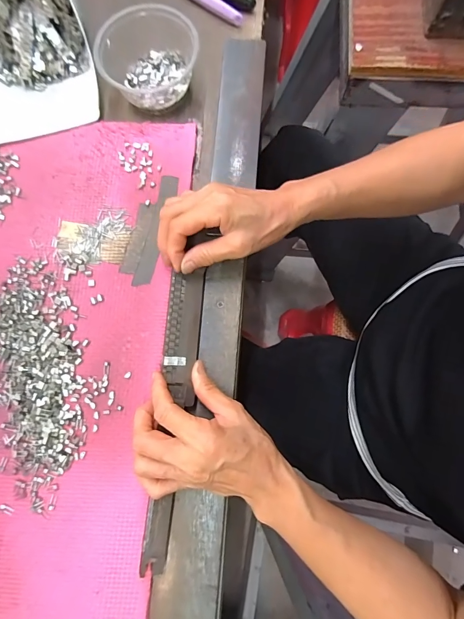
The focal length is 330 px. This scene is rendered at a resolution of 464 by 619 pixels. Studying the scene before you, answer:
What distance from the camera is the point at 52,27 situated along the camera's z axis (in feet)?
1.205

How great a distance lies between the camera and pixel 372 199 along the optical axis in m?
0.317

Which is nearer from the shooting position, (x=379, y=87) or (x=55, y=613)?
(x=55, y=613)

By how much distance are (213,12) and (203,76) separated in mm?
99

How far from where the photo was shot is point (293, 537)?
28.0cm

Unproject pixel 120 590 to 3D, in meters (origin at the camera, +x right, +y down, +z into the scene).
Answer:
(-0.095, 0.240, 0.281)

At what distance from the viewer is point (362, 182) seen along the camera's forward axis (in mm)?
311

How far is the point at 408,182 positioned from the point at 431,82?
0.813 ft

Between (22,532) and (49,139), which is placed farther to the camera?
(49,139)

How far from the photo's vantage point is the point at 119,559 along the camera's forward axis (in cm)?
28.9

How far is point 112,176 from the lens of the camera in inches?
14.07

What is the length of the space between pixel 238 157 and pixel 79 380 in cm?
28.5

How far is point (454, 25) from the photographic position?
1.355 ft

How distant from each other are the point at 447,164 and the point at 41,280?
40.7 cm

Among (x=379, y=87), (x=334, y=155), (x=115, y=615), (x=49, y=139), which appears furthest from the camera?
(x=334, y=155)

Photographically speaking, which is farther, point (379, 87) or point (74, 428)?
point (379, 87)

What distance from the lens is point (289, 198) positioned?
0.990ft

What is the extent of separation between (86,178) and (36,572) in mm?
381

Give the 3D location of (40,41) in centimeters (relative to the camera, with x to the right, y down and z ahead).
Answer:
(-21.6, -30.2, 37.0)

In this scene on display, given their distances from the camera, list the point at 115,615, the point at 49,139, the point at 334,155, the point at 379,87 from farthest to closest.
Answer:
the point at 334,155 > the point at 379,87 > the point at 49,139 > the point at 115,615

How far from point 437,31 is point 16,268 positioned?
582 millimetres

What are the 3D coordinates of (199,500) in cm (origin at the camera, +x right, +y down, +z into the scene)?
(-3.0, 17.8, 30.7)

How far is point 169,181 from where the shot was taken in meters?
0.354
